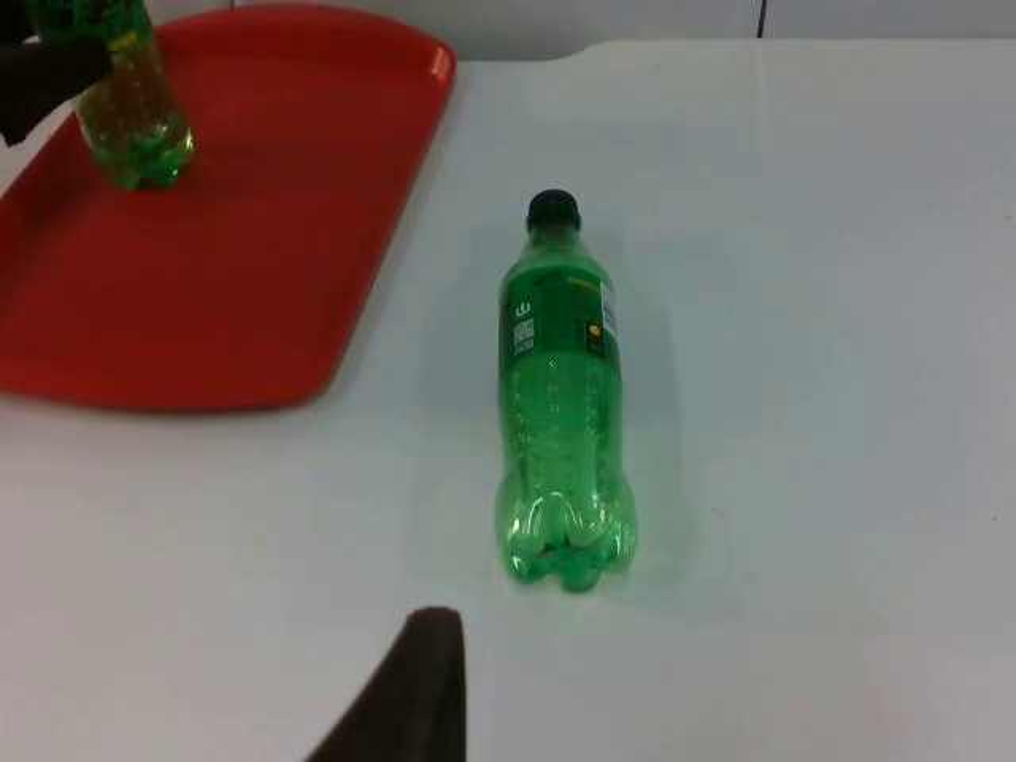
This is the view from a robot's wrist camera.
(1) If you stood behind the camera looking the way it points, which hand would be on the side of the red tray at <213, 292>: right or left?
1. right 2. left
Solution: 2.
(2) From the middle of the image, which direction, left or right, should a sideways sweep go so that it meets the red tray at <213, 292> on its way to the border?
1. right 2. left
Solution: 2.
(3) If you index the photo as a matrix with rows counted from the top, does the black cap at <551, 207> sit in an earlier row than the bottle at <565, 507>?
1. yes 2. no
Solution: 1.
